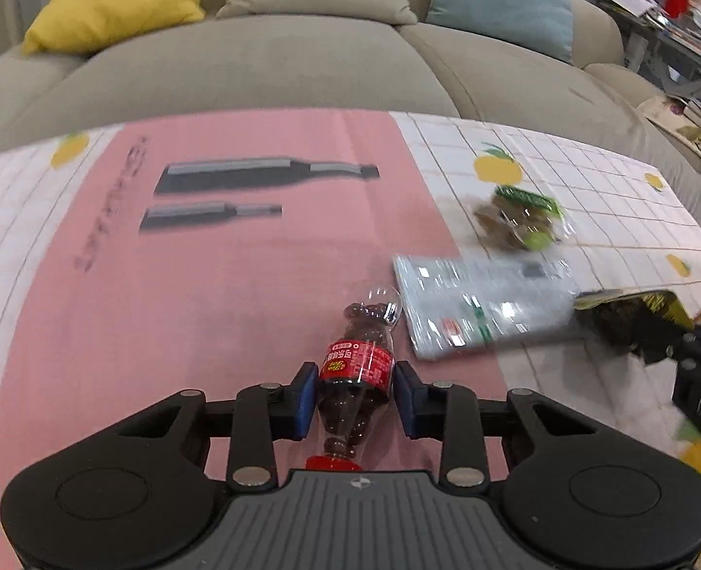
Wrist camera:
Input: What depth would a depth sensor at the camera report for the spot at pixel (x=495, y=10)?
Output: 71.0cm.
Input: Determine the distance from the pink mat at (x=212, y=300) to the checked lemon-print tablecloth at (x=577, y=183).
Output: 37.6cm.
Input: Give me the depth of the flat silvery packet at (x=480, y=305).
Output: 20.7cm.
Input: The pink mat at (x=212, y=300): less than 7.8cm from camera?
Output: No.
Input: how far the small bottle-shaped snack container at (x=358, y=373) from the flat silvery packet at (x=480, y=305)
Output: 10.7cm.
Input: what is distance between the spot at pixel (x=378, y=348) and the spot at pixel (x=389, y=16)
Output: 82.8cm.
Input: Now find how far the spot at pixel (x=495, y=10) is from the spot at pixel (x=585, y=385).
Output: 98.6cm.
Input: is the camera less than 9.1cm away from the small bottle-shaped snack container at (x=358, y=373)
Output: No.
